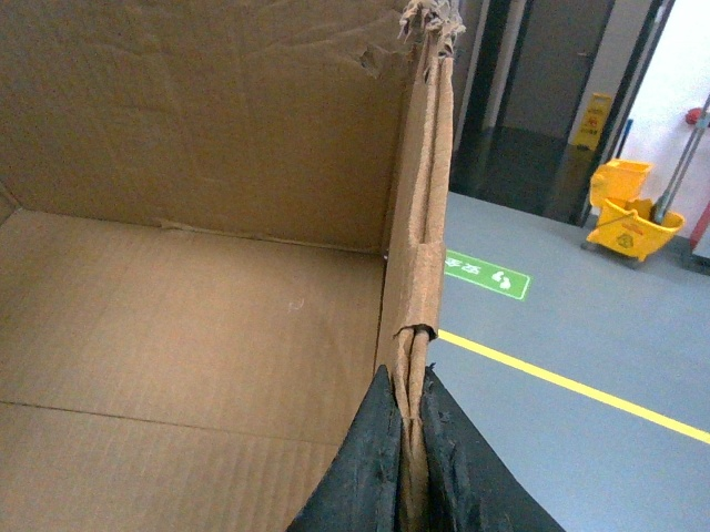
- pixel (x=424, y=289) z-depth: 4.0 inches
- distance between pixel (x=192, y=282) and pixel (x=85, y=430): 4.4 inches
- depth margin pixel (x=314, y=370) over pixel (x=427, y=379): 7.5 inches
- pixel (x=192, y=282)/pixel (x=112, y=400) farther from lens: pixel (x=192, y=282)
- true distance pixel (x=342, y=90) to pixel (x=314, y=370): 6.5 inches
